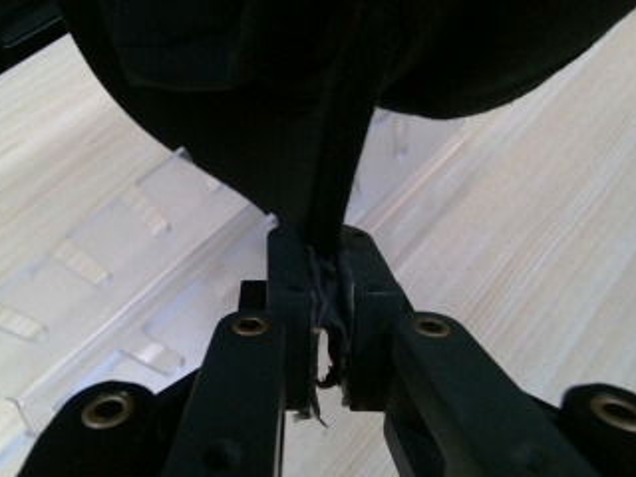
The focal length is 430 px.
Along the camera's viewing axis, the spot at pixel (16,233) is 28 centimeters out.
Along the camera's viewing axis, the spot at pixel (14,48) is 83 centimeters out.
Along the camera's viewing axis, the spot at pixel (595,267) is 23 centimeters out.
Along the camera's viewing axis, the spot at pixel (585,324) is 21 centimeters out.
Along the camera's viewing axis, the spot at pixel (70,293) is 20 centimeters out.
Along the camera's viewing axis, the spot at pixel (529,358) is 21 centimeters out.
